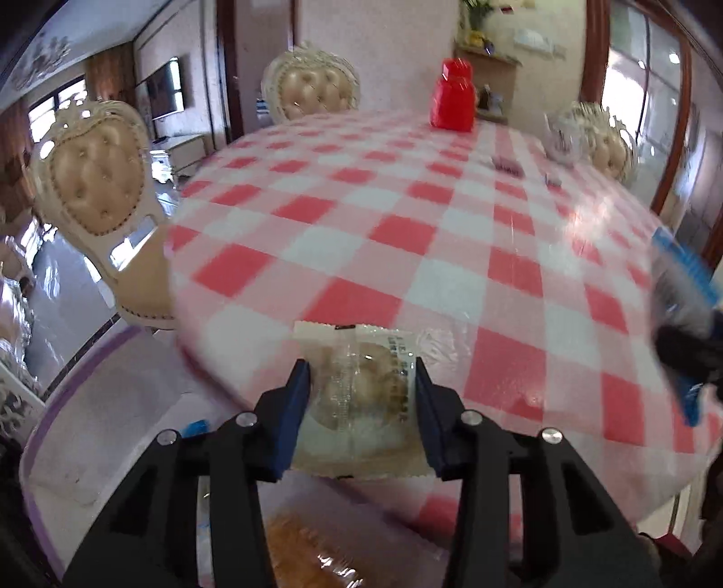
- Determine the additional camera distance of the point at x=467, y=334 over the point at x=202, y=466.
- 11.5 centimeters
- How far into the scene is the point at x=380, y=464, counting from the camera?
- 9.7 centimeters
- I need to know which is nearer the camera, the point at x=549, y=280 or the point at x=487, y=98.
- the point at x=549, y=280
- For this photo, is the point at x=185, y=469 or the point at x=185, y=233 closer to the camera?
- the point at x=185, y=469
